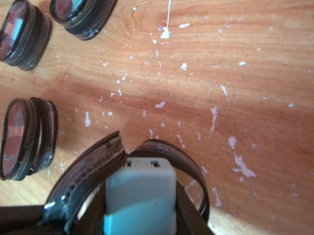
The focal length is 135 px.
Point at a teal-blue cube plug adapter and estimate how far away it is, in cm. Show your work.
Location: (140, 182)
Edge pixels: (105, 196), (176, 196)
Size in the image = 176 - 105 = 71 px
Real size: about 3.9 cm
Distance from the camera = focal length * real size / size in the image = 135 * 3.9 / 71 = 7.4 cm
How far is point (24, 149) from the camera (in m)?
0.170
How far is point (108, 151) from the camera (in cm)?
7.2
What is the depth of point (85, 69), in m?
0.196
